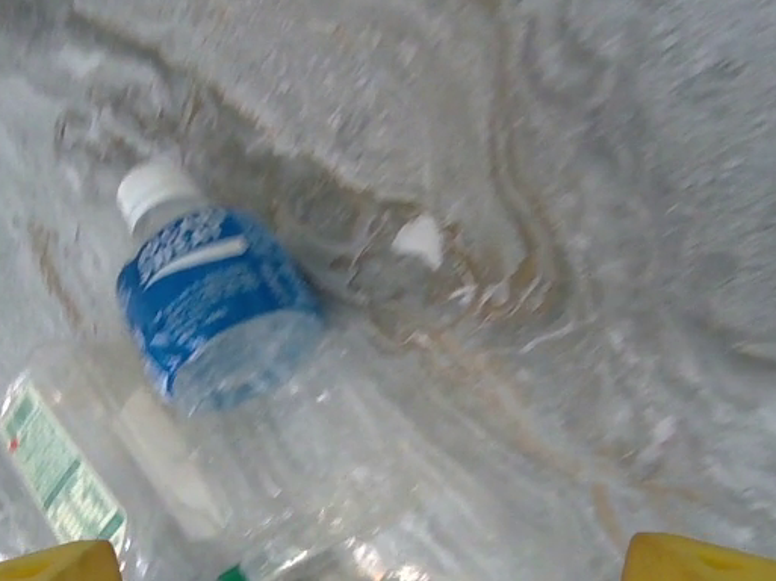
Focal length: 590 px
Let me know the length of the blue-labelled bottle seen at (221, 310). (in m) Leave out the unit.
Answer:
0.099
